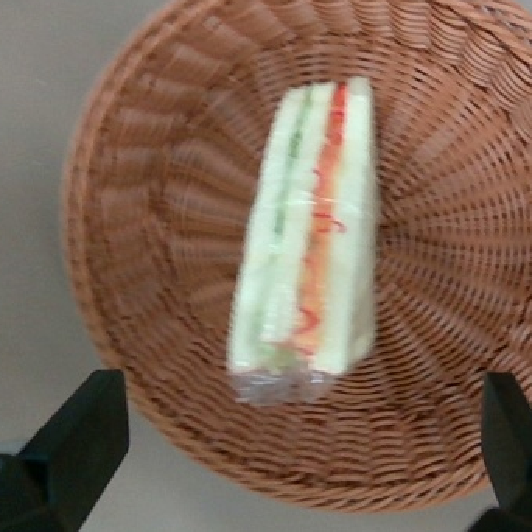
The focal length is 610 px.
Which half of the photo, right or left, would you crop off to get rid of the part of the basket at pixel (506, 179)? right
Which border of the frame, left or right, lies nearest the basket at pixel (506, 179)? right
